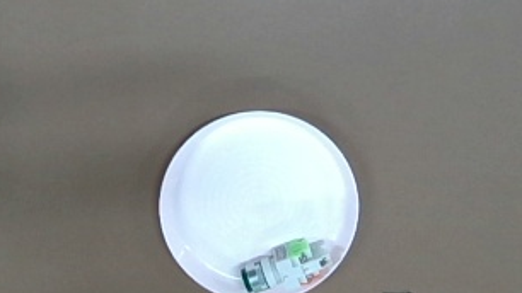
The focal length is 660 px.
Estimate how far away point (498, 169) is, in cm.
61.9
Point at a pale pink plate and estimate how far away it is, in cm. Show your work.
Pixel: (227, 186)
Edges: (159, 207), (359, 207)
Apparent size = 359 - 159 = 200 px
Physical size ≈ 18.6 cm
Depth = focal length * physical size / apparent size = 660 * 18.6 / 200 = 61.4 cm
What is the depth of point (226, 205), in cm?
62.0
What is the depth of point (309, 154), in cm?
61.2
